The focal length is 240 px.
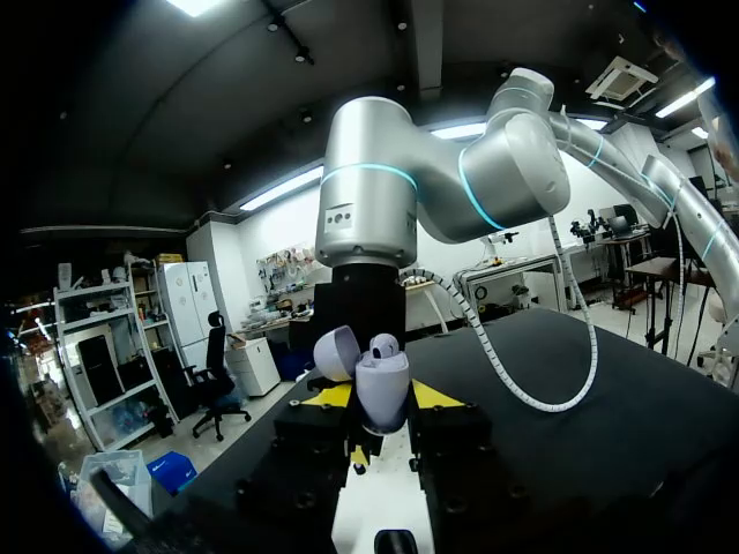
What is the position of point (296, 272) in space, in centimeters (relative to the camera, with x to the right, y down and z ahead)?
(-128.9, -25.2, 331.1)

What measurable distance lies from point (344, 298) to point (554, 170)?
0.228 meters

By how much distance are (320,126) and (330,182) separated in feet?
11.247

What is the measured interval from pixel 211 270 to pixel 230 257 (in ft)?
1.311

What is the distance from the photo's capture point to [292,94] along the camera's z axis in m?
1.972

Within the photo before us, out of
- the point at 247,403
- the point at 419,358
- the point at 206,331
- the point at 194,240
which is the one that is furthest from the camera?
the point at 194,240

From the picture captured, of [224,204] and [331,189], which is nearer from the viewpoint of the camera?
[331,189]

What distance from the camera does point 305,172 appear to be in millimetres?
2675

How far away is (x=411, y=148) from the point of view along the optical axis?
0.690 feet

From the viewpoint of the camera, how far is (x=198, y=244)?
298.2cm

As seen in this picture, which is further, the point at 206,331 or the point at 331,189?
the point at 206,331

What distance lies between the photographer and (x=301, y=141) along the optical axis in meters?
2.786

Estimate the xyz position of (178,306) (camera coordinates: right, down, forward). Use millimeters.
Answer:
(-2605, 198, 2220)

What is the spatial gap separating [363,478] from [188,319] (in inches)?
130.30

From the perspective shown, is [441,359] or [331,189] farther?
[441,359]

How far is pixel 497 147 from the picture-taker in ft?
0.601

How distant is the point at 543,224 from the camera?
2422 millimetres

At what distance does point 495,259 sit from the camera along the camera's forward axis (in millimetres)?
2405

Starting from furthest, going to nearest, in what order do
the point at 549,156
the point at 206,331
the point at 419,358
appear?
the point at 206,331 > the point at 419,358 > the point at 549,156

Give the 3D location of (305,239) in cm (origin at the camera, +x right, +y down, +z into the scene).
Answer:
(-115.6, -72.9, 329.1)

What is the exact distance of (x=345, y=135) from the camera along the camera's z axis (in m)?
0.204

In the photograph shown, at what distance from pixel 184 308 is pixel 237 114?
2489 mm

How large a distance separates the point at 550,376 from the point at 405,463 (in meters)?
0.240
